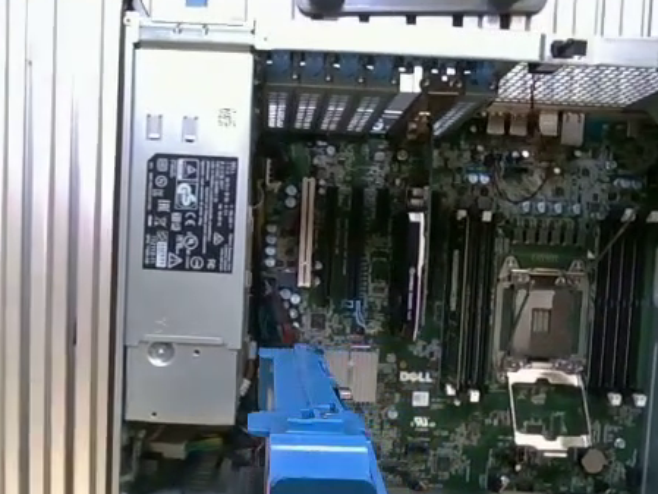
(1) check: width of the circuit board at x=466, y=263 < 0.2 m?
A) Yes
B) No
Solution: B)
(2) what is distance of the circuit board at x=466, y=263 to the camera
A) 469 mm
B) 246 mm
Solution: A)
